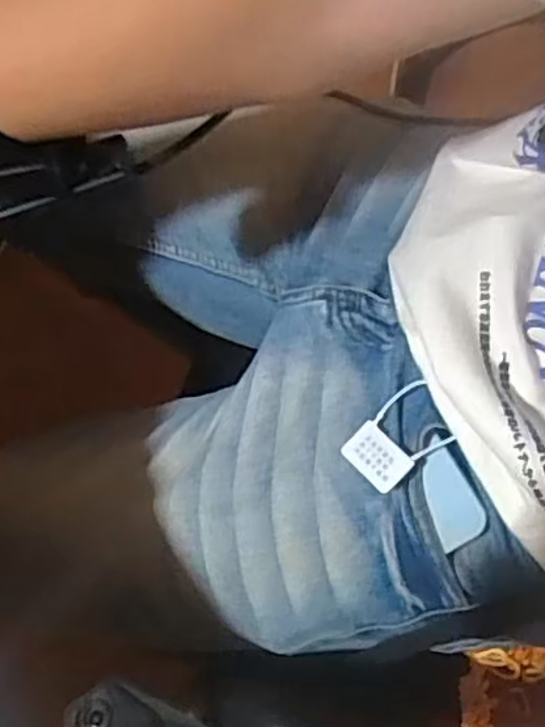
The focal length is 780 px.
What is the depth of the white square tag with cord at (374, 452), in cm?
44.9
